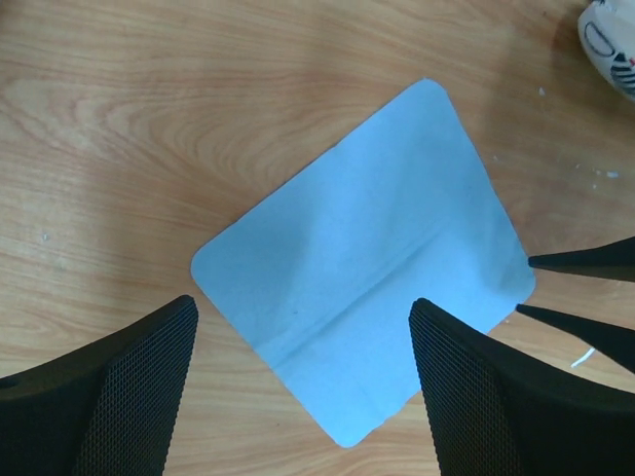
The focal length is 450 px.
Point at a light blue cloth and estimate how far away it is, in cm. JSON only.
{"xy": [382, 231], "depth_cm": 20.9}
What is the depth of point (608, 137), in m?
0.24
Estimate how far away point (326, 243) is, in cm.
20.2
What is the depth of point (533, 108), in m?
0.22
